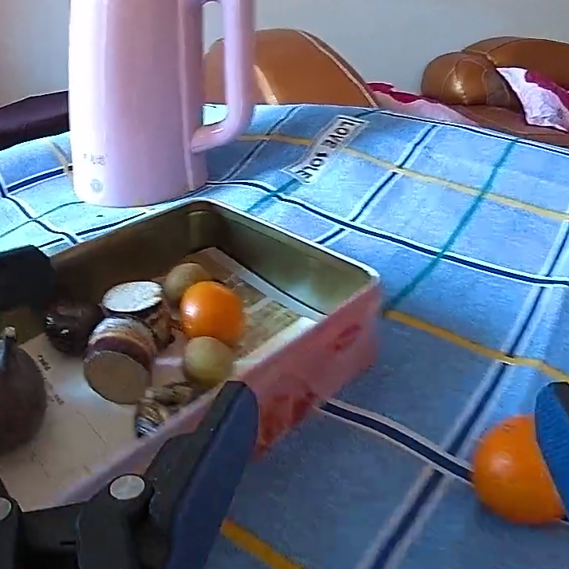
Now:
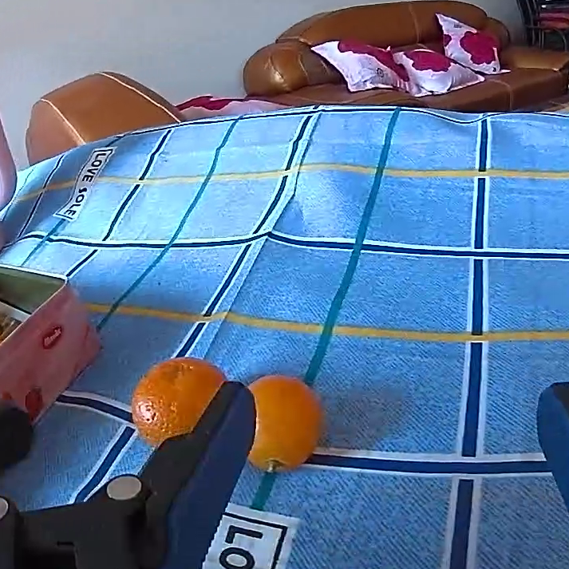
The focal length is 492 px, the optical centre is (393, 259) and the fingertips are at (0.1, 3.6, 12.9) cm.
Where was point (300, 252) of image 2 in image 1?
out of view
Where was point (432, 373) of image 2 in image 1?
out of view
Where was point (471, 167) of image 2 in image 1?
out of view
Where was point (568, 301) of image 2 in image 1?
out of view
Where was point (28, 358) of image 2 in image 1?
[316, 358]
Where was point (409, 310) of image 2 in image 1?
out of view
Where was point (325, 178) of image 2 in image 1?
out of view
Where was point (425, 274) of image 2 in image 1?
out of view
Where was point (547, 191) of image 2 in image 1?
out of view
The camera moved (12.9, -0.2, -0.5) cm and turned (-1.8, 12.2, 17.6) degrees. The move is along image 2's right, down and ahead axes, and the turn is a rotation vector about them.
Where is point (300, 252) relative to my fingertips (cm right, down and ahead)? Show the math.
In image 1: out of view, so can't triangulate
Estimated depth: about 31.7 cm
Right of the camera = (x - centre x) * depth / focal length = (300 - 393) * 31.7 / 492 = -6.0 cm
Down from the camera = (y - centre y) * depth / focal length = (252 - 259) * 31.7 / 492 = -0.5 cm
Offset = (right, down, depth) - fingertips = (-6.0, -0.5, 31.7) - (0.1, 3.6, 12.9) = (-6.1, -4.1, 18.8) cm
Would the fingertips close on that exact spot? no
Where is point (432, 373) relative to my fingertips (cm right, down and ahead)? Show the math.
In image 1: out of view, so can't triangulate
Estimated depth: about 22.6 cm
Right of the camera: about 1.8 cm
Down from the camera: about 5.4 cm
Offset = (right, down, depth) - fingertips = (1.8, 5.4, 22.6) - (0.1, 3.6, 12.9) = (1.7, 1.8, 9.7) cm
Would the fingertips close on that exact spot? no
